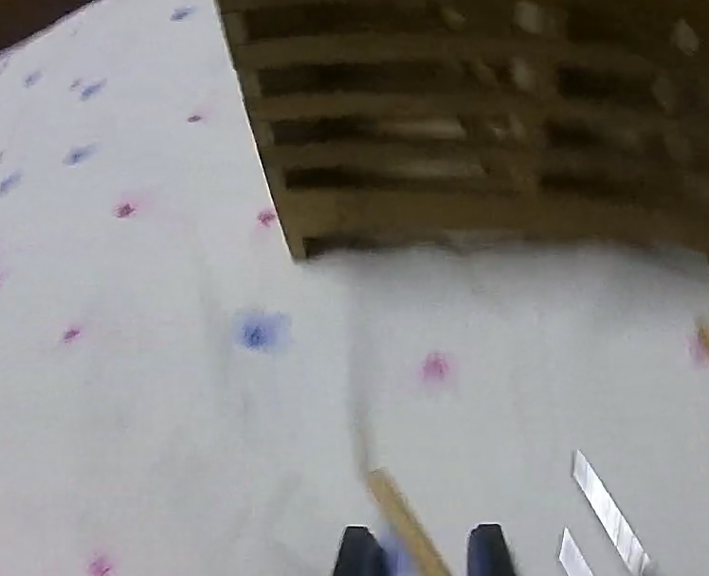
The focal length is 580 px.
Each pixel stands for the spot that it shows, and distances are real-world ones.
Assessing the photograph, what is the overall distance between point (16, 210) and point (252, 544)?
191 millimetres

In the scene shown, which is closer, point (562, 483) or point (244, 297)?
point (562, 483)

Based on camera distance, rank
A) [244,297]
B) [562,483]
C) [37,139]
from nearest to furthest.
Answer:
[562,483] < [244,297] < [37,139]

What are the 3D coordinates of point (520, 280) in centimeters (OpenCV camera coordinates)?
(5.0, -0.3, 17.5)

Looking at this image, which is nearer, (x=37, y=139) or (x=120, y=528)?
(x=120, y=528)

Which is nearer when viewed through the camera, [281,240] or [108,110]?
[281,240]

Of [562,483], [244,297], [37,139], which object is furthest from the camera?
[37,139]

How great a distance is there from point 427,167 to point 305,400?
73mm

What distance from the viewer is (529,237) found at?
0.181 metres

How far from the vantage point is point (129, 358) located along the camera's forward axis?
0.570 feet

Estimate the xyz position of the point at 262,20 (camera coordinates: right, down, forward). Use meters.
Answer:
(-0.023, -0.066, 0.133)

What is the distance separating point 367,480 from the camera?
140 mm

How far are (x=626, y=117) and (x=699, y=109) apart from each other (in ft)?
0.071

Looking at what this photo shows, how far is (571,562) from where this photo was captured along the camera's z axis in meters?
0.120

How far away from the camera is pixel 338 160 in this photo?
0.163 metres

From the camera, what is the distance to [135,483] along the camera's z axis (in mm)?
146

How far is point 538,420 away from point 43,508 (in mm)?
140

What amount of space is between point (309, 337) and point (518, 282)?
0.064m

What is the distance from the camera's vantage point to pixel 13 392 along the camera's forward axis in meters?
0.171

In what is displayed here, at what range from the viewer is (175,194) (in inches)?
8.70

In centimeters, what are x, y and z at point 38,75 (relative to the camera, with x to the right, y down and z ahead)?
(-20.2, -14.3, 32.4)

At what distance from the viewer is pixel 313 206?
0.574 feet

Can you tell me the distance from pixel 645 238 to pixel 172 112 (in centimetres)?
20.7
